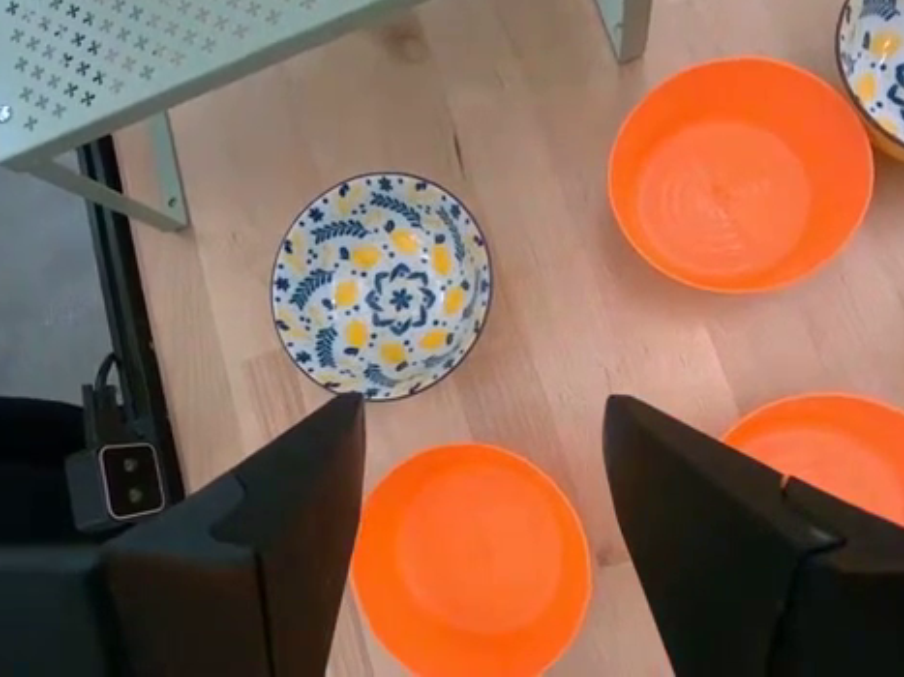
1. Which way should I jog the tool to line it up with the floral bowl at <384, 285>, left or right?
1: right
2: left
2: left
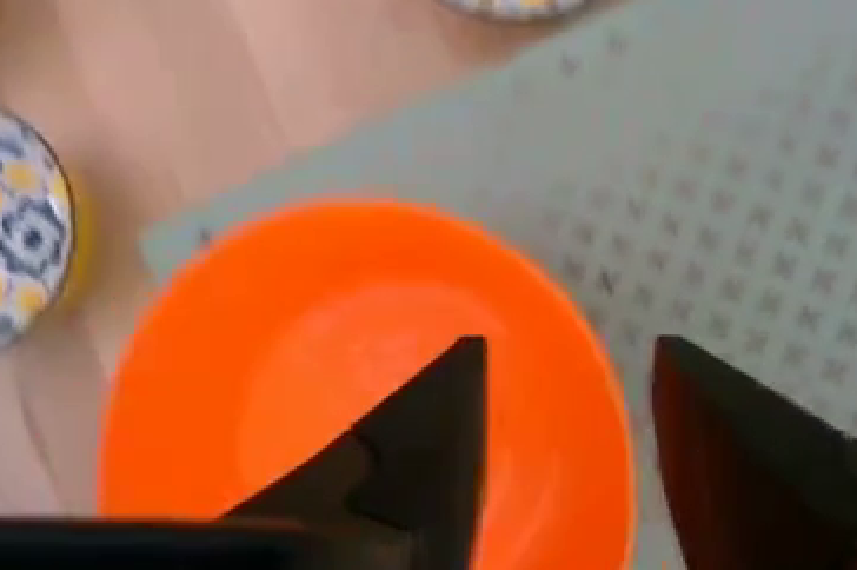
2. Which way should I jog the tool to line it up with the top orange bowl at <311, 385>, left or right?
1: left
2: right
1: left
